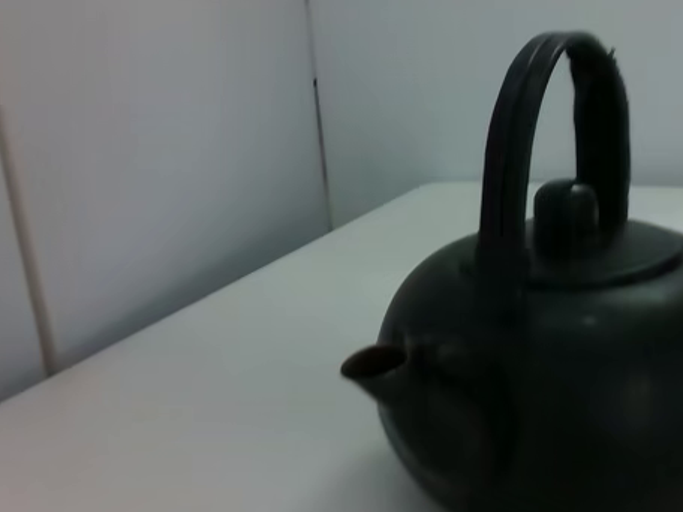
How far do you reckon the teapot near 578,394 is from the pale wall near 129,108 (meters)? Answer in JSON.
=> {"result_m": 0.387}
How far do you reckon pixel 167,51 is from pixel 514,132 (meters)? Answer in JSON.
=> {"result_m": 0.386}
How far do you reckon pixel 33,500 is from pixel 53,199 (meters)? Answer in JSON.
=> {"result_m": 0.197}
How far do you reckon pixel 533,479 is from pixel 445,177 (meters)? Answer in JSON.
=> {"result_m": 0.563}
How far off is the teapot near 578,394 from whoever took this picture (meters)? Answer in JSON.
=> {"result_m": 0.250}
